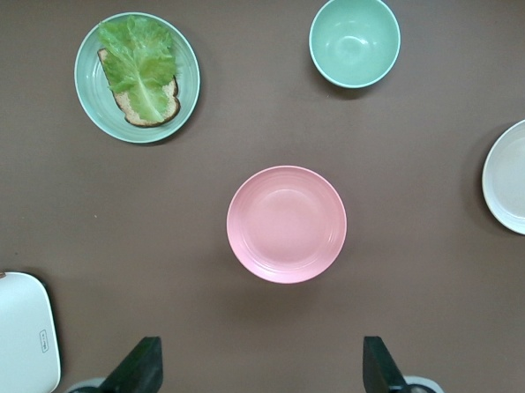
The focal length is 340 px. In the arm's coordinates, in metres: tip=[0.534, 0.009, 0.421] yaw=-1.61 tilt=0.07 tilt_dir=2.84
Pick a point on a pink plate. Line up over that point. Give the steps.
Pink plate: at (287, 220)
Where the gripper would land: (283, 213)
Error right in the image ≈ 0.006 m
Error up in the image ≈ -0.013 m
Image right, in the arm's axes = (cos(yaw), sin(yaw)) = (cos(-1.61), sin(-1.61)) = (-0.039, -0.999)
Image up, in the arm's axes = (-sin(yaw), cos(yaw)) = (0.999, -0.039)
Move = error right × image right + error up × image up = 0.006 × (-0.039, -0.999) + (-0.013) × (0.999, -0.039) = (-0.013, -0.005) m
Target = tip + move = (0.534, 0.009) + (-0.013, -0.005) = (0.521, 0.004) m
Length of the move = √((-0.013)² + (-0.005)²) = 0.014 m
Lined up already (within 0.02 m)? 0.014 < 0.02, so yes
